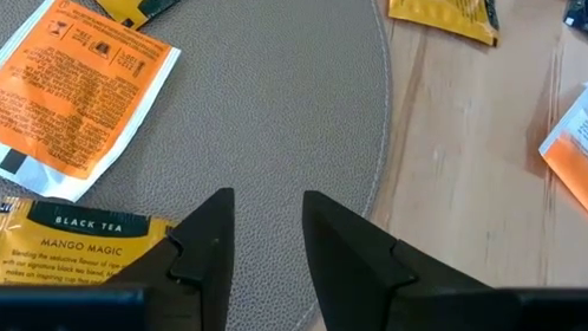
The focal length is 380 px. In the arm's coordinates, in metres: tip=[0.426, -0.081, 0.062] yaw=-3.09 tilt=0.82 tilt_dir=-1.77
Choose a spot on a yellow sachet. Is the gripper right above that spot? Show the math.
Yellow sachet: at (56, 240)
Spot straight below the gripper: (236, 241)
Offset right in the picture ≈ -0.064 m
Offset up in the picture ≈ -0.006 m
Picture right, in the arm's axes = (cos(yaw), sin(yaw)) = (cos(-3.09), sin(-3.09)) = (-0.999, -0.052)
Picture up, in the arm's axes = (-sin(yaw), cos(yaw)) = (0.052, -0.999)
Move = offset right × picture right + offset up × picture up = -0.064 × (-0.999, -0.052) + (-0.006) × (0.052, -0.999) = (0.064, 0.009) m
Goal = tip + move = (0.426, -0.081) + (0.064, 0.009) = (0.490, -0.072) m
Distance to move = √(0.064² + 0.009²) = 0.065 m
Lined up (within 0.02 m)? 0.065 ≥ 0.02, so no
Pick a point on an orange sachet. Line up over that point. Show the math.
Orange sachet: at (56, 92)
Spot straight below the gripper: (236, 241)
Offset right in the picture ≈ -0.073 m
Offset up in the picture ≈ 0.047 m
Picture right, in the arm's axes = (cos(yaw), sin(yaw)) = (cos(-3.09), sin(-3.09)) = (-0.999, -0.052)
Picture up, in the arm's axes = (-sin(yaw), cos(yaw)) = (0.052, -0.999)
Move = offset right × picture right + offset up × picture up = -0.073 × (-0.999, -0.052) + 0.047 × (0.052, -0.999) = (0.075, -0.043) m
Goal = tip + move = (0.426, -0.081) + (0.075, -0.043) = (0.501, -0.124) m
Distance to move = √(0.075² + (-0.043)²) = 0.086 m
Lined up already (within 0.02 m)? 0.086 ≥ 0.02, so no
